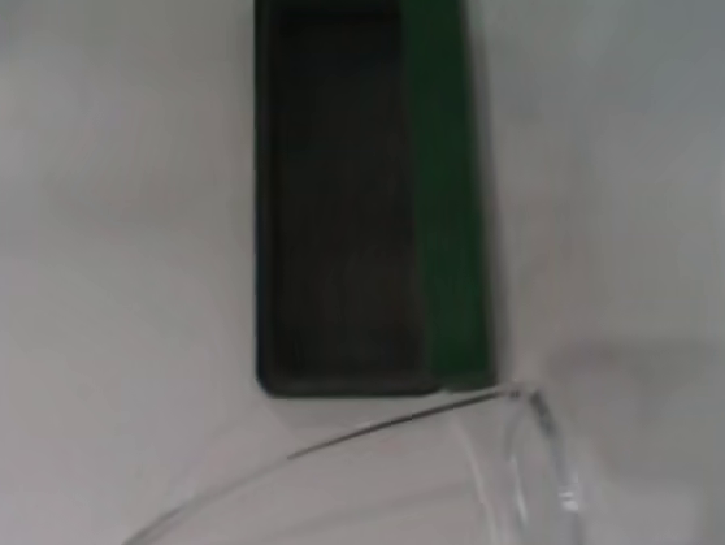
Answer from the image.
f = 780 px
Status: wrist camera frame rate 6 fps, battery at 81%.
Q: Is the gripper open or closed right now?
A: Can't tell from this view
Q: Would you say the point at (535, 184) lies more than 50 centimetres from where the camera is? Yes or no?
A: No.
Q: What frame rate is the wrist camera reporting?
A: The wrist camera is reporting 6 fps.
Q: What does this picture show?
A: It shows a dark rectangular container with a green side and a clear, transparent object on a pale surface.
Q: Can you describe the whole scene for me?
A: A rectangular container with a dark interior and a green strip along its right side extends past the top of the view. Below it, a clear, curved, see-through object reaches in from the bottom edge. The background is a plain pale grey surface, and the image is rather blurry.
